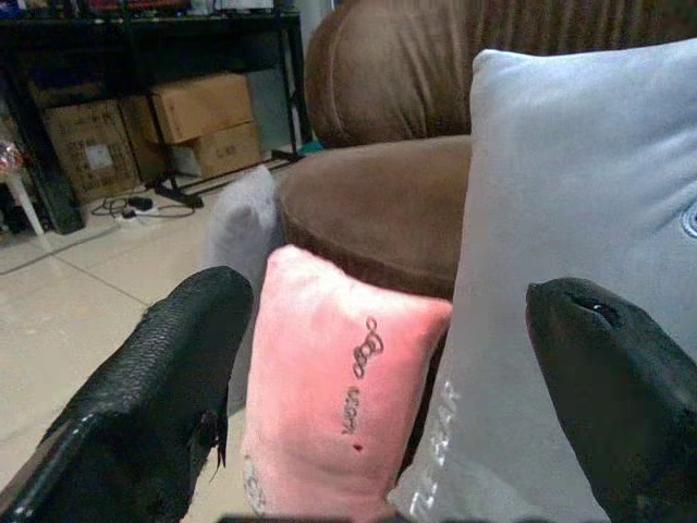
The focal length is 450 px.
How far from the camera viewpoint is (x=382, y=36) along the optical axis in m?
0.851

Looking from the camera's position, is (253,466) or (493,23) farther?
(493,23)

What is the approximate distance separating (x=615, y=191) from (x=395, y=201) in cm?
32.7

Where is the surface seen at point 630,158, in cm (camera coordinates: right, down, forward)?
(15.4, -5.8, 24.8)

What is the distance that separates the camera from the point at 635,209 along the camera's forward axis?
0.243 meters

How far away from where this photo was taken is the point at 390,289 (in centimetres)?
52.4

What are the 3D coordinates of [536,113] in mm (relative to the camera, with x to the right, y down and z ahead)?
(117, -95, 285)

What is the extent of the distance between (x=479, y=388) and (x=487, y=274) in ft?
0.295

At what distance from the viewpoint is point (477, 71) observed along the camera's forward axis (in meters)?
0.349

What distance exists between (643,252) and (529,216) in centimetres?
6.7

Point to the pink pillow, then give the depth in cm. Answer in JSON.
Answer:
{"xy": [339, 402], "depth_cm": 46.9}

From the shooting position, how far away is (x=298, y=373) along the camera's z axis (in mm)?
500

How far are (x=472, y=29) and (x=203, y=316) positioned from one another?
0.952m

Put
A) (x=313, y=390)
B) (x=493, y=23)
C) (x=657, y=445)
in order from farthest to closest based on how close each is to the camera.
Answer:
(x=493, y=23)
(x=313, y=390)
(x=657, y=445)

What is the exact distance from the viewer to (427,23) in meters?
0.871

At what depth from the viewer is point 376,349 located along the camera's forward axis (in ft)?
1.476

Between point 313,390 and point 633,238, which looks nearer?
point 633,238

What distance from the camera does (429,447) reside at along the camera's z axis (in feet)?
1.247
